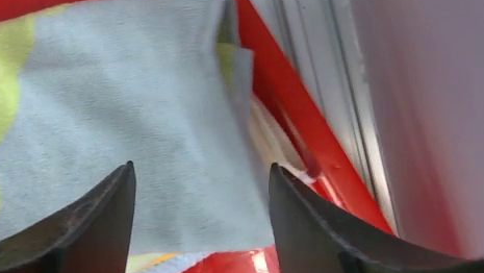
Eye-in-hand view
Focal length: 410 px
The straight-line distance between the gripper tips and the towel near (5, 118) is 134mm.
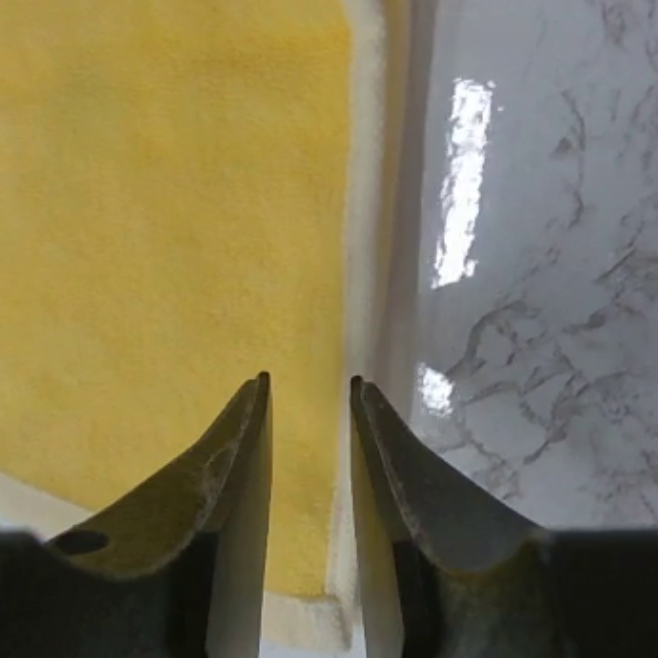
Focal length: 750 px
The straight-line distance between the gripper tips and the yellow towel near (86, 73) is 102mm.
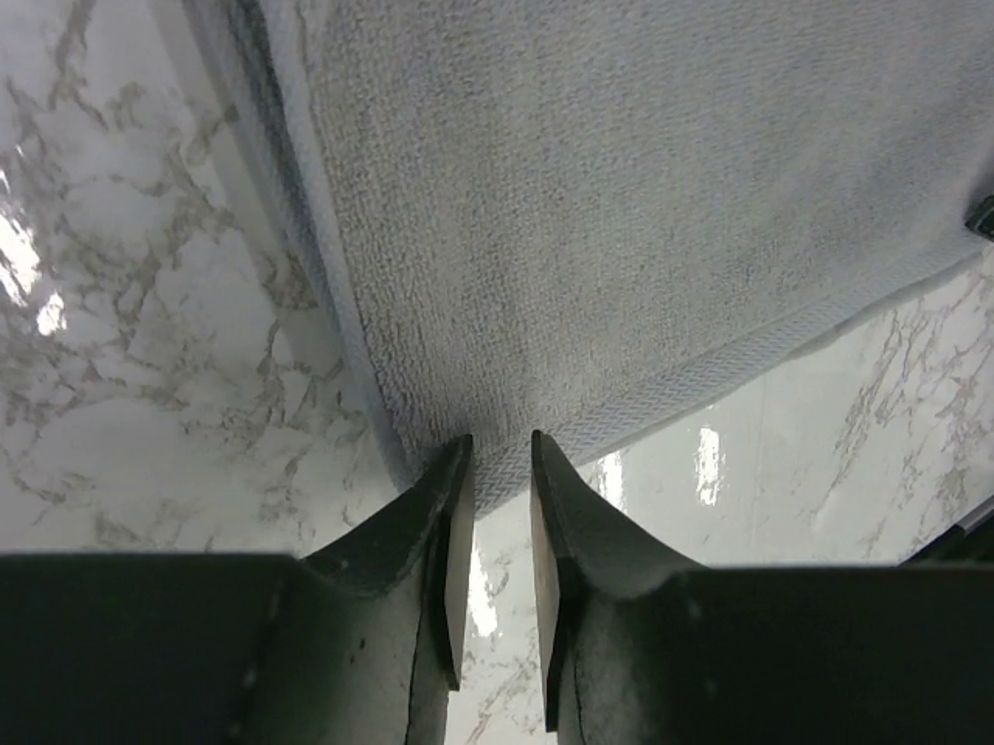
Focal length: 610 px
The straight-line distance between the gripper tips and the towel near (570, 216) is 58mm.
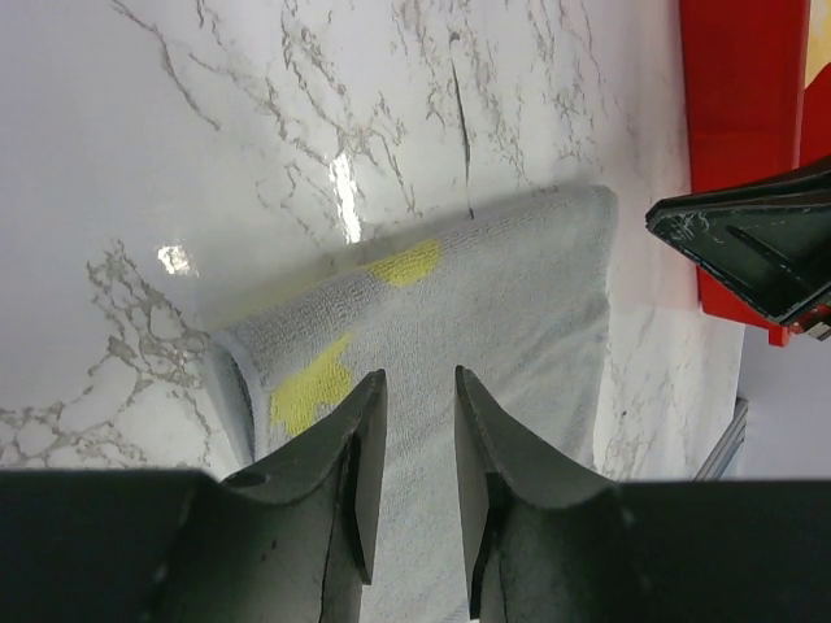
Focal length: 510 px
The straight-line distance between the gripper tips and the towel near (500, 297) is 119mm.
